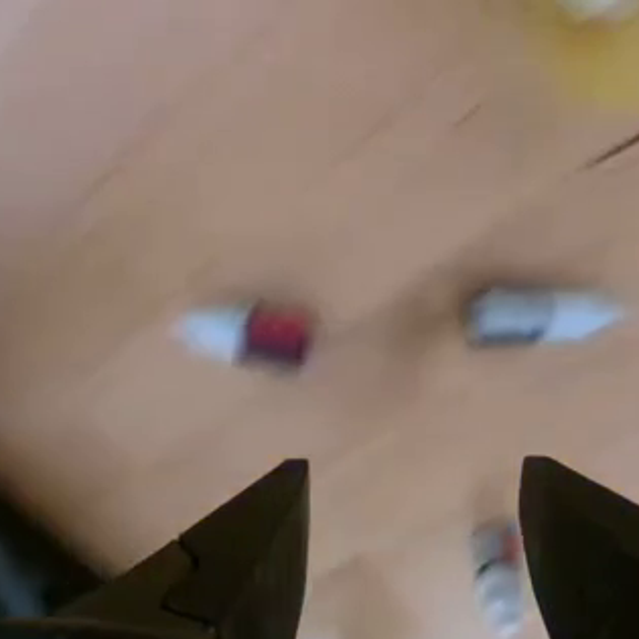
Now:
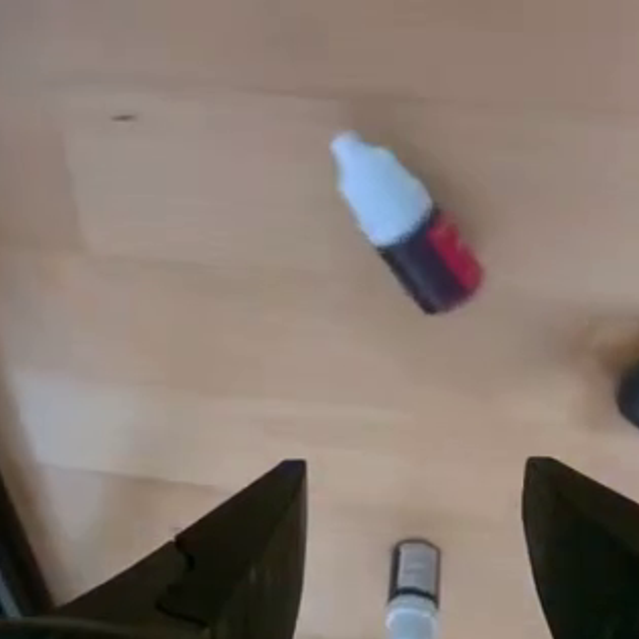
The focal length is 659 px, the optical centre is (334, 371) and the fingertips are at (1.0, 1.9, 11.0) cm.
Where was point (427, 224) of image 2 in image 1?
[249, 324]
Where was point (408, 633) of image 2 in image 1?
[498, 595]
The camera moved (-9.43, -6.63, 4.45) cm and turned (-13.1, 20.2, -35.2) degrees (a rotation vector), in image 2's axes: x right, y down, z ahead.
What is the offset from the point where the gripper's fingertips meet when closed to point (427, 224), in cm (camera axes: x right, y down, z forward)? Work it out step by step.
Match in image 1: (249, 324)
Lens distortion: small
Without the rotation = (249, 324) rotated by (13.1, -20.2, 35.2) degrees = (96, 37)
Shift in x = 96 - 427 = -331 px
Pixels from centre = 96 - 334 = -238 px
Depth = (focal length × move right - pixels from centre × move ahead) / shift = (659 × (-9.43) - (-238) × 4.45) / (-331) = (-6214.37 - (-1059.1)) / (-331) = -5155.27 / (-331) = 15.6 cm
Right of the camera = (x - centre x) × depth / focal length = (427 - 334) × 15.6 / 659 = 2.2 cm
Down from the camera = (y - centre y) × depth / focal length = (224 - 371) × 15.6 / 659 = -3.5 cm
From the fingertips = (right, down, depth) - fingertips = (2.2, -3.5, 15.6) - (1.0, 1.9, 11.0) = (1.2, -5.4, 4.6) cm
Between the fingers? no
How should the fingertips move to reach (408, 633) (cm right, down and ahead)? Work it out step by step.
Match in image 1: (498, 595)
Lens distortion: small
Without the rotation = (498, 595) rotated by (13.1, -20.2, 35.2) degrees = (166, 427)
Shift in x = 166 - 408 = -242 px
Pixels from centre = 166 - 334 = -168 px
Depth = (focal length × move right - pixels from centre × move ahead) / shift = (659 × (-9.43) - (-168) × 4.45) / (-242) = (-6214.37 - (-747.6)) / (-242) = -5466.77 / (-242) = 22.6 cm
Right of the camera = (x - centre x) × depth / focal length = (408 - 334) × 22.6 / 659 = 2.5 cm
Down from the camera = (y - centre y) × depth / focal length = (633 - 371) × 22.6 / 659 = 9.0 cm
From the fingertips = (right, down, depth) - fingertips = (2.5, 9.0, 22.6) - (1.0, 1.9, 11.0) = (1.5, 7.1, 11.6) cm
Between the fingers? no
